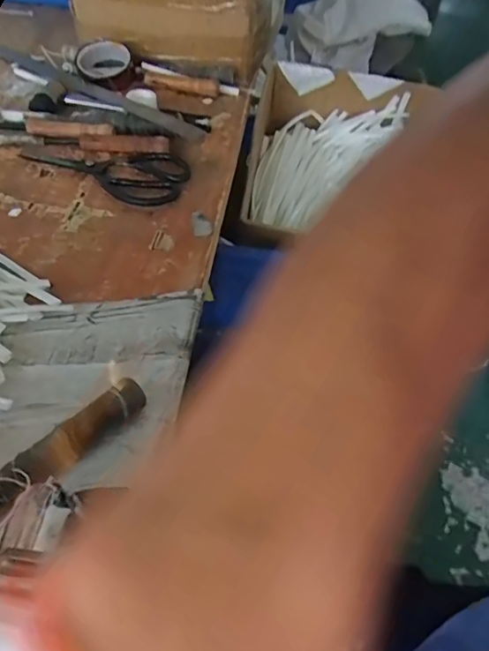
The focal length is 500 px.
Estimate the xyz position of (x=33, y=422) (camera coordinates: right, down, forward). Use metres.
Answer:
(-0.177, 0.081, 0.415)

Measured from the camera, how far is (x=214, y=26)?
2.905 feet

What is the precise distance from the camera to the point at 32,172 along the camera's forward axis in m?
0.676

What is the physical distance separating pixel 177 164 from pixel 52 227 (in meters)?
0.198

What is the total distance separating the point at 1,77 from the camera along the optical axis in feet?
2.793

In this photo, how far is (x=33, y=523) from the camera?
23.8cm

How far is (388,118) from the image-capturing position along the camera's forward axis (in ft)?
3.155

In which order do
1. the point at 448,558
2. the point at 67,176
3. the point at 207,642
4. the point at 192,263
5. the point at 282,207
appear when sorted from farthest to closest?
1. the point at 448,558
2. the point at 282,207
3. the point at 67,176
4. the point at 192,263
5. the point at 207,642

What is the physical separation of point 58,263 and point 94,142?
0.260 metres

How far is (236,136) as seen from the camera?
30.22 inches

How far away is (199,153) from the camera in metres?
0.756

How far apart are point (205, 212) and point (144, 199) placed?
81 millimetres

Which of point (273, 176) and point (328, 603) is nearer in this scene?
point (328, 603)

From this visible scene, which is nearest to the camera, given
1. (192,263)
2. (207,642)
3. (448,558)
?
(207,642)

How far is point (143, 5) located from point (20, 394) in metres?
0.780

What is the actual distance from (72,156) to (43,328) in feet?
1.102

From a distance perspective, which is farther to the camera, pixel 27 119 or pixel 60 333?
pixel 27 119

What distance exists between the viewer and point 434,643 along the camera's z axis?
0.422 meters

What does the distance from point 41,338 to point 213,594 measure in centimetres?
42.8

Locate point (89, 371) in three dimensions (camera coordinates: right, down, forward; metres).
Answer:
(-0.140, 0.042, 0.449)

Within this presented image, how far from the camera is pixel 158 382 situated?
44.4 centimetres

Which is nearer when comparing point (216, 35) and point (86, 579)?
point (86, 579)

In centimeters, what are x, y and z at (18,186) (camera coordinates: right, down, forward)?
(-29.7, -18.3, 65.2)
